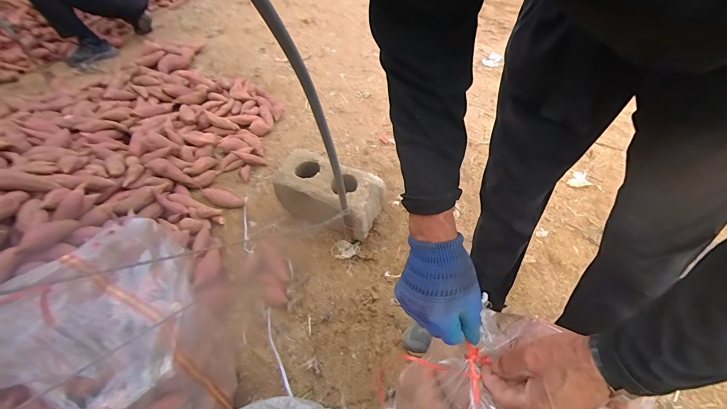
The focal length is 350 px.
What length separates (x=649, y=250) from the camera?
540 mm

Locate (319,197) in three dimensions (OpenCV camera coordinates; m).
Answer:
(-0.144, -0.021, 1.134)

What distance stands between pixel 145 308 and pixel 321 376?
0.496 metres

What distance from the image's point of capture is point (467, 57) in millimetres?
400

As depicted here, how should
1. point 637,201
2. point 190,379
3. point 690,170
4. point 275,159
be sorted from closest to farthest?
point 690,170
point 637,201
point 190,379
point 275,159

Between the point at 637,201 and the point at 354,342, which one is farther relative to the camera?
the point at 354,342

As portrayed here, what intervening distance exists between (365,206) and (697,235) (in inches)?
30.40

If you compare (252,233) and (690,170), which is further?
(252,233)

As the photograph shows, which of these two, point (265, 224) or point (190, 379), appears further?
point (265, 224)

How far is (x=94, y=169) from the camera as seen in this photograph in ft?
4.135

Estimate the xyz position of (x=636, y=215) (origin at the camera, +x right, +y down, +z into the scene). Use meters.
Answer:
(0.430, 0.017, 0.551)

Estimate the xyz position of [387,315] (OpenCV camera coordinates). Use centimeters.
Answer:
(7.2, 33.2, 103.9)

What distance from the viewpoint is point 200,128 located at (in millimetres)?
1590

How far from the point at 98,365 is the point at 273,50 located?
190.4cm

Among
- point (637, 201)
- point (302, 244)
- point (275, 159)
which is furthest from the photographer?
point (275, 159)

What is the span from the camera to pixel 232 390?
2.774 ft

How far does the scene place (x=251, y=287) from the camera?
1194mm

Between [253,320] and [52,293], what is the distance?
0.640 m

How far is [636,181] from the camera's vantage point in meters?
0.550

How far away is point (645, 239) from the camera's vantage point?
1.782ft

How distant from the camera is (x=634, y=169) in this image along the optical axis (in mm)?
553

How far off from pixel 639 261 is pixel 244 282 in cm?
107.2

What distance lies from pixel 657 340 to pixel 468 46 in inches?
13.34
